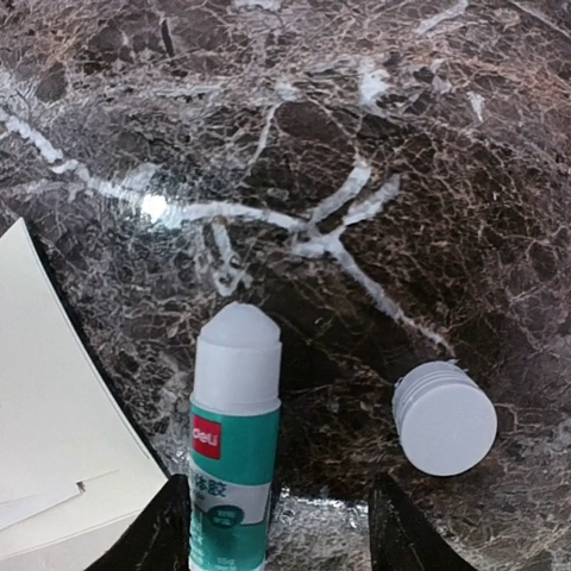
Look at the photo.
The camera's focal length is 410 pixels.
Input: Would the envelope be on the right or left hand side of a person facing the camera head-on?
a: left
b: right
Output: b
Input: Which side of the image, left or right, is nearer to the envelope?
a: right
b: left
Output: b
